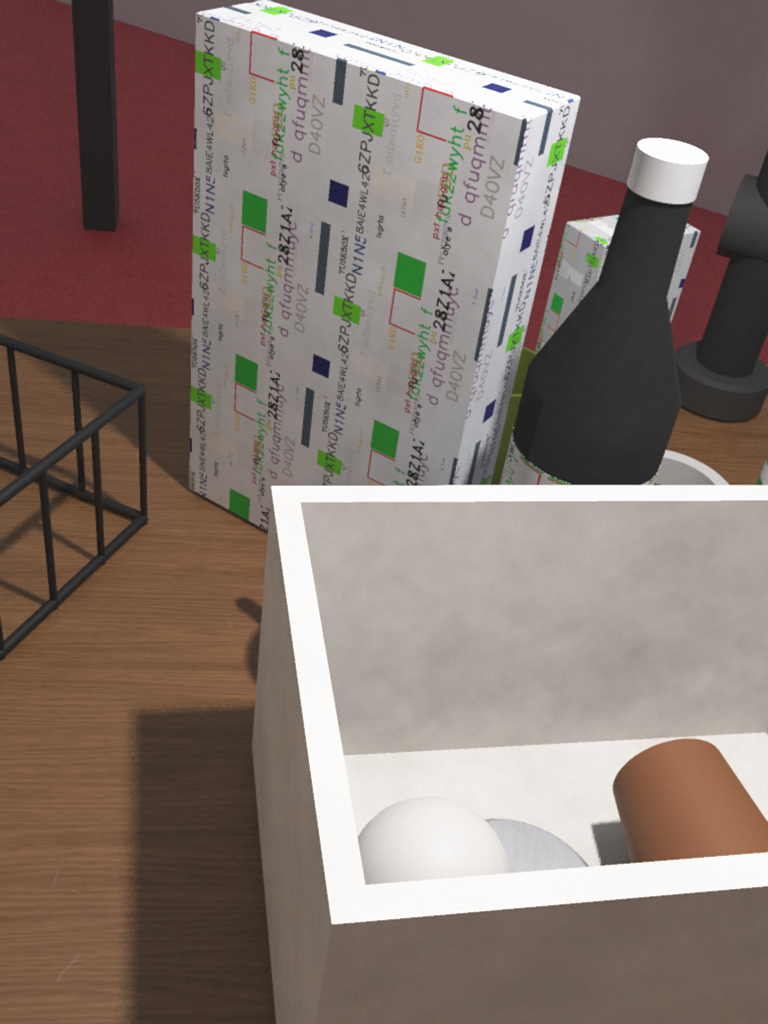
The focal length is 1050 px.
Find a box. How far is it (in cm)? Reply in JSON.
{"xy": [358, 255], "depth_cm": 54.0}
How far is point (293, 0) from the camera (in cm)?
381.8
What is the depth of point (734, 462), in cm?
82.8
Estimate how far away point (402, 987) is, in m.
0.32
